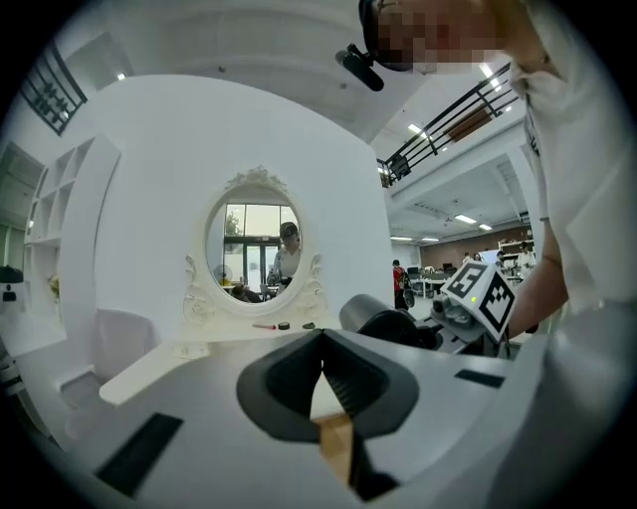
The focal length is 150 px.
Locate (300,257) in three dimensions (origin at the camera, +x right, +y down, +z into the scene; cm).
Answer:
(-9.3, 1.7, 68.5)

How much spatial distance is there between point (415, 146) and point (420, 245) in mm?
3717

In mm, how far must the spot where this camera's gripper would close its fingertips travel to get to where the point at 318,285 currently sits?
590

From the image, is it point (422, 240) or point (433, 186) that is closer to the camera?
point (433, 186)

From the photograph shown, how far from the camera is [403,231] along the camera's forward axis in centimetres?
449.8

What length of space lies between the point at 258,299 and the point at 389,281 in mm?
757

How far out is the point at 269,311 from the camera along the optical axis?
0.605 meters

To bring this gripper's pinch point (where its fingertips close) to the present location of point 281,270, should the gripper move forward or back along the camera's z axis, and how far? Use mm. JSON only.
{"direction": "forward", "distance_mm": 570}

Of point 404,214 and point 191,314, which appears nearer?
point 191,314

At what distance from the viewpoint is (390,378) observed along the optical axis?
0.047 metres

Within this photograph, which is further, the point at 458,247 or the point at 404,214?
the point at 458,247

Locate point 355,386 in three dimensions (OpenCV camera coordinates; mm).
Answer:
(20, 75, 68)

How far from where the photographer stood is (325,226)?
2.470ft

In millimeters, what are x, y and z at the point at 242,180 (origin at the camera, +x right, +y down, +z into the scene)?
(-362, -345, 613)

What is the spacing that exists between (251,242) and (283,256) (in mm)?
163

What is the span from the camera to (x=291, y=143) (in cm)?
74.0

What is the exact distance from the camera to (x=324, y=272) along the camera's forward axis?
720 millimetres

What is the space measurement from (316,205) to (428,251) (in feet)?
18.956

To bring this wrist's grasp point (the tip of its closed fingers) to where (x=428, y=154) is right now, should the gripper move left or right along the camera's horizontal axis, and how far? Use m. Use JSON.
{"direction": "right", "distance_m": 2.010}

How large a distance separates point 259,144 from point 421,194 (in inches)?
112.79

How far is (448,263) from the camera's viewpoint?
14.792ft

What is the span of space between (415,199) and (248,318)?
3309mm

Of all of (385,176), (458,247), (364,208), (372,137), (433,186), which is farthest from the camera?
(458,247)

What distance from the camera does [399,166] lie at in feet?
9.499

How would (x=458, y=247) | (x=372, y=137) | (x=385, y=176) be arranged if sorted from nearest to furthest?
(x=385, y=176)
(x=372, y=137)
(x=458, y=247)

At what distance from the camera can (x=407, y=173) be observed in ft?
9.244

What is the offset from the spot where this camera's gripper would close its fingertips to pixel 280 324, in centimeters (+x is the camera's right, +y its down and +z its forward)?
(-17.3, 23.7, 46.7)
